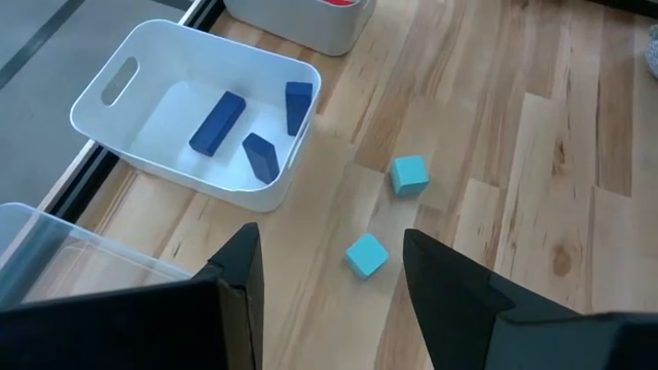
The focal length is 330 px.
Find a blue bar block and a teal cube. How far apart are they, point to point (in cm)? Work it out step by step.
Blue bar block: pixel (211, 134), depth ≈ 35.4 cm
Teal cube: pixel (366, 255), depth ≈ 30.1 cm
Offset across the image ≈ 19.9 cm
Depth offset = 35.4 − 30.1 = 5.3 cm
Distance = √(offset across the image² + depth offset²) = √(19.9² + 5.3²) = 20.6 cm
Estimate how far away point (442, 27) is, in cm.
45.7
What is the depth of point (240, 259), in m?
0.07
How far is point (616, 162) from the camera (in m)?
0.38
